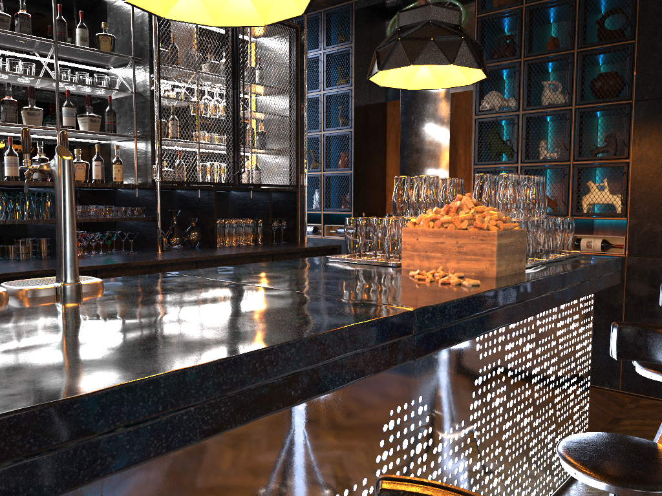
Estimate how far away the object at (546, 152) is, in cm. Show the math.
Opposite edges: (538, 150), (560, 150)
Physical size ≈ 18.2 cm
Size in the image = 560 - 538 = 22 px
Focal length ≈ 570 px
Distance from the camera = focal length × physical size / size in the image = 570 × 18.2 / 22 = 471.5 cm
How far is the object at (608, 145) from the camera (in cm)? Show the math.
Opposite edges: (590, 147), (617, 147)
Physical size ≈ 21.6 cm
Size in the image = 617 - 590 = 27 px
Distance from the camera = focal length × physical size / size in the image = 570 × 21.6 / 27 = 456.0 cm
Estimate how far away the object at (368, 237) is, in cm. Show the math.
Opposite edges: (368, 217), (367, 256)
Physical size ≈ 20.1 cm
Size in the image = √((368 - 367)² + (256 - 217)²) = 39 px
Distance from the camera = focal length × physical size / size in the image = 570 × 20.1 / 39 = 293.8 cm
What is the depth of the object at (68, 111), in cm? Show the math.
Opposite edges: (68, 89), (68, 128)
Physical size ≈ 27.7 cm
Size in the image = 128 - 89 = 39 px
Distance from the camera = focal length × physical size / size in the image = 570 × 27.7 / 39 = 404.8 cm
